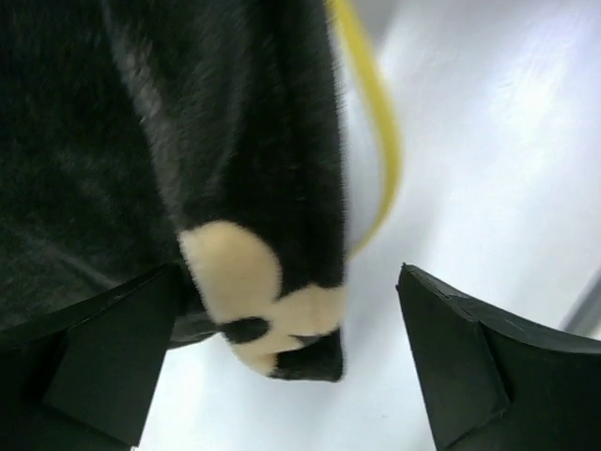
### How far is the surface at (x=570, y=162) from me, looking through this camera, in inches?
Around 9.4 in.

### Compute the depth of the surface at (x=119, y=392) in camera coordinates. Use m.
Around 0.101 m.

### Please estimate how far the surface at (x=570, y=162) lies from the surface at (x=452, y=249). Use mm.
Around 93 mm.

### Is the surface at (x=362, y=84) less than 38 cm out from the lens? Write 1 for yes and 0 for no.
1

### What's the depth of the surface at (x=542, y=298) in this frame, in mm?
Around 270 mm.

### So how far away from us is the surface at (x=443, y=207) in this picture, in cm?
Around 25.3 cm.

